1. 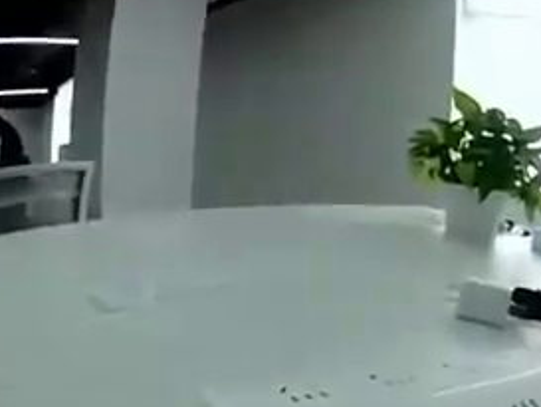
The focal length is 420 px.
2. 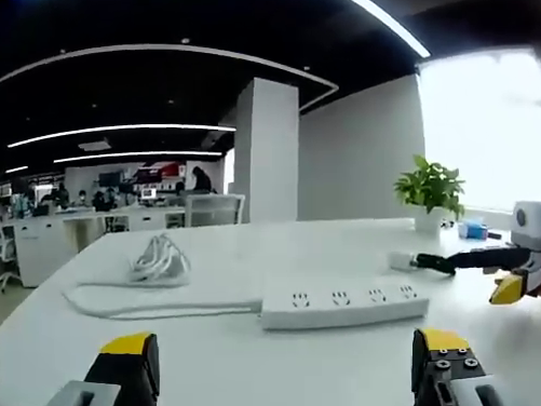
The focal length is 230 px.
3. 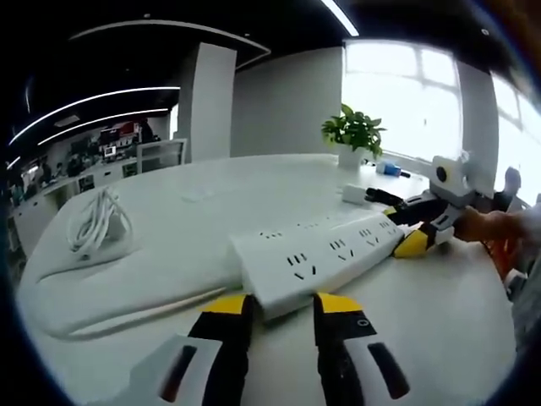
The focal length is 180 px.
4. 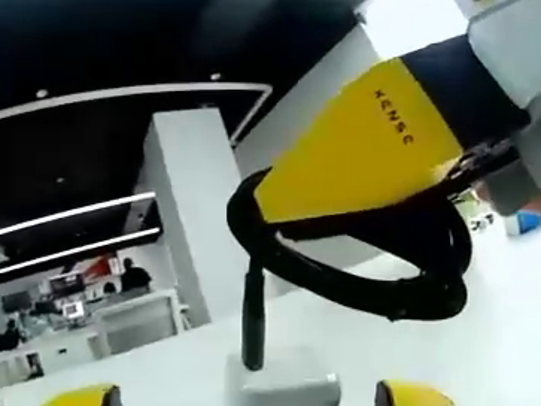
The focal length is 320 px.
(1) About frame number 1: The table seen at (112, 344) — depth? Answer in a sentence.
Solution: That's 0.26 m.
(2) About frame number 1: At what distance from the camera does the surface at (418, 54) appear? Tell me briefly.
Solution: Close to 2.46 m.
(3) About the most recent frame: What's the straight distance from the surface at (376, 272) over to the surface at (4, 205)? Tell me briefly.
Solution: 4.66 m or so.
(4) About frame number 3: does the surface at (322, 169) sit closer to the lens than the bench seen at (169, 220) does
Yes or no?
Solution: No
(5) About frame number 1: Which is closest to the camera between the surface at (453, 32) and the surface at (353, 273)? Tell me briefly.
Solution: The surface at (353, 273).
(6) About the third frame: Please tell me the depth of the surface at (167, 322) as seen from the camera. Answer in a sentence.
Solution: The surface at (167, 322) sits about 0.10 m away.
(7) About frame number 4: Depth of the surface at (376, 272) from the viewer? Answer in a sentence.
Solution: The depth is 0.95 m.
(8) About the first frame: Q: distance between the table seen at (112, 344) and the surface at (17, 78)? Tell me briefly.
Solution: Roughly 5.79 m in a straight line.
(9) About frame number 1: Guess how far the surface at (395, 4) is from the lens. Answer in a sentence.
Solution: It's 2.56 m away.
